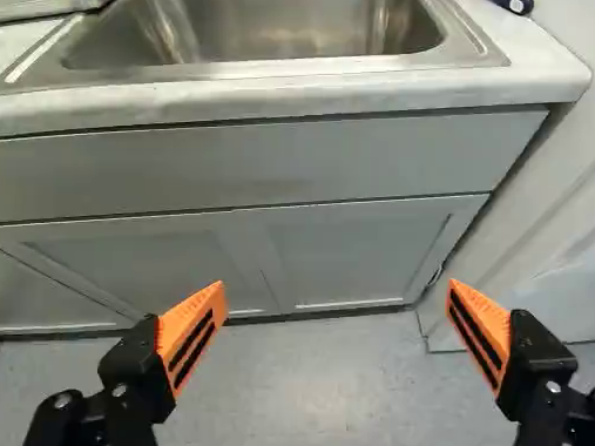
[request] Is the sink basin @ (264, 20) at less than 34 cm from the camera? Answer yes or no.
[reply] no
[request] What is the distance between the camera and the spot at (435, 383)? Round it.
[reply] That's 85 cm.
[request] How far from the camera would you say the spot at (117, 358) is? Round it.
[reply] 12 cm.
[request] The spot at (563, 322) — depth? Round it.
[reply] 62 cm from the camera.
